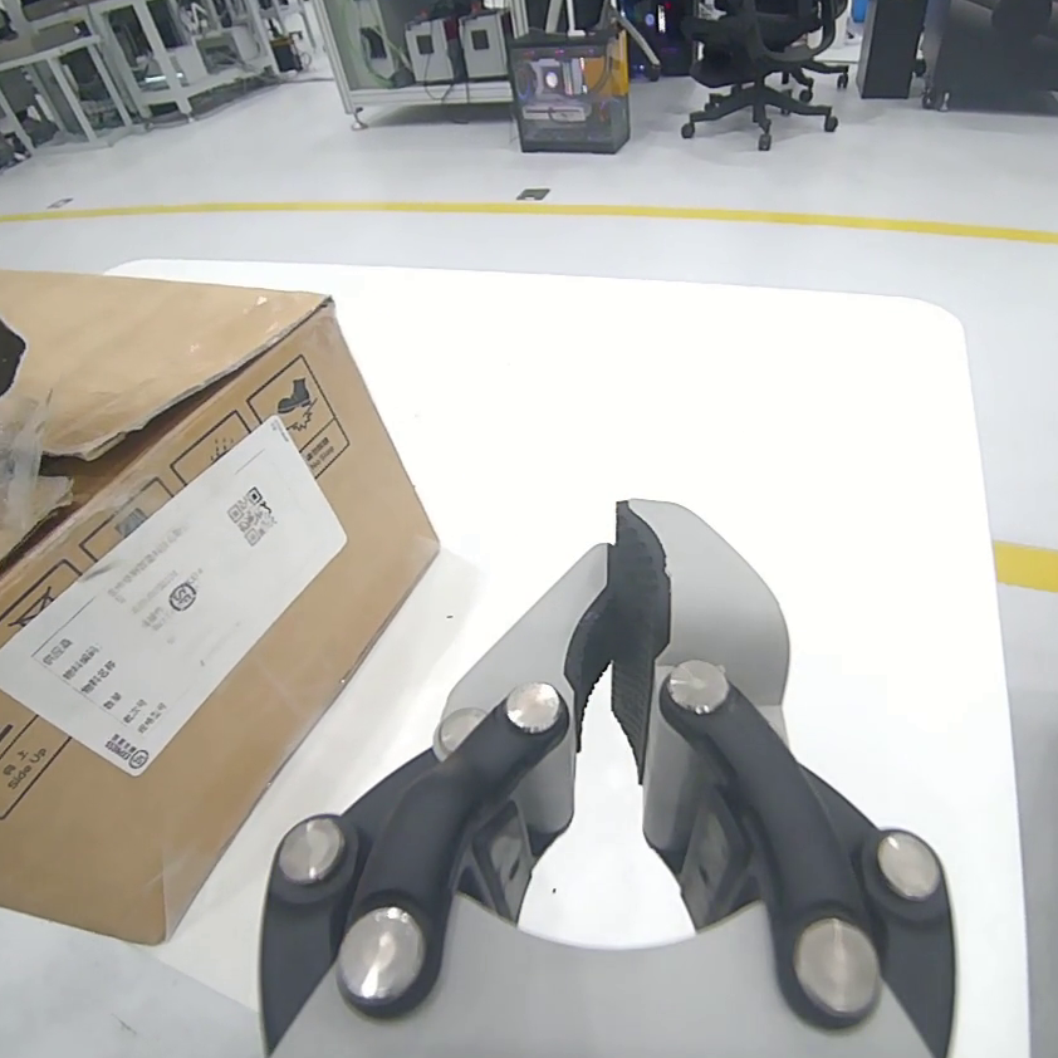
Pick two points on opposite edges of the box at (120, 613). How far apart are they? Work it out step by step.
Physical span ≈ 24.8 cm
Edge pixels: (7, 905), (246, 290)
Span in pixels = sqrt((246 - 7)^2 + (905 - 290)^2) = 660 px
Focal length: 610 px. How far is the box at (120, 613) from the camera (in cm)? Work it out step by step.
Distance from the camera = focal length * physical span / span in pixels = 610 * 24.8 / 660 = 22.9 cm
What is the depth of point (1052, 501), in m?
1.189
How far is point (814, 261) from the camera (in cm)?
189.0
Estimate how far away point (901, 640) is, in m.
0.310
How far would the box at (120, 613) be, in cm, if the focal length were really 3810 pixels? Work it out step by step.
Distance from the camera = focal length * physical span / span in pixels = 3810 * 24.8 / 660 = 143.2 cm
